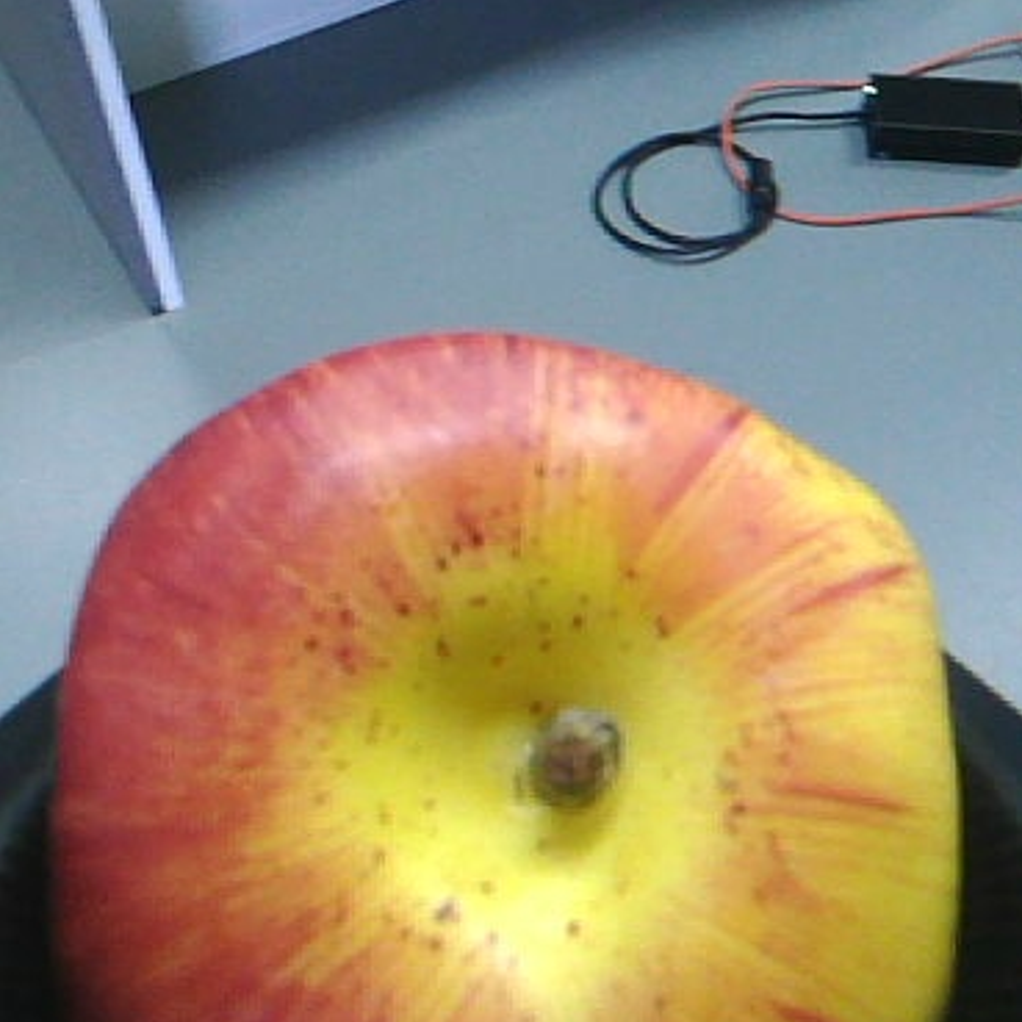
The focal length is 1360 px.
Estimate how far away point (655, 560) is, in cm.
9.3
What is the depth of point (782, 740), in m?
0.089
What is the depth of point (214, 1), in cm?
151.3
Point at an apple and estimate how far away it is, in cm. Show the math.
Position in the image: (508, 738)
Edges: (62, 715), (948, 715)
Size in pixels = 948 - 62 = 886 px
Physical size ≈ 5.9 cm
Depth = focal length × physical size / size in pixels = 1360 × 5.9 / 886 = 9.1 cm
